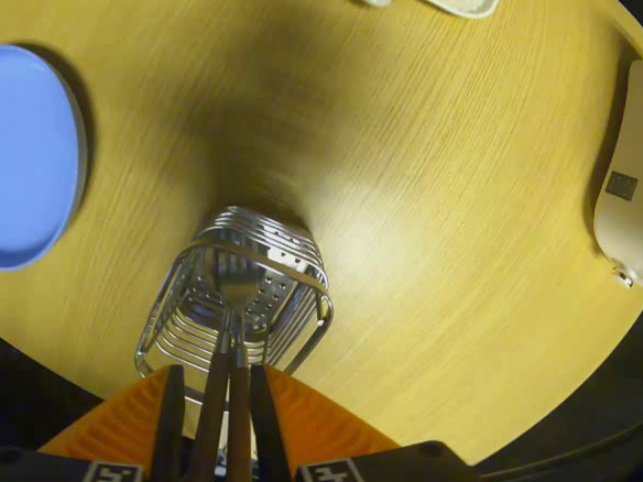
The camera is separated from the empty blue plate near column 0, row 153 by 203 mm.
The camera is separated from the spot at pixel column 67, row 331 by 276 mm.
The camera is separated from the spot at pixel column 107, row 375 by 296 mm.
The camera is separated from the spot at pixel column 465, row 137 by 231 mm.
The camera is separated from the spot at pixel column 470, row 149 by 234 mm.
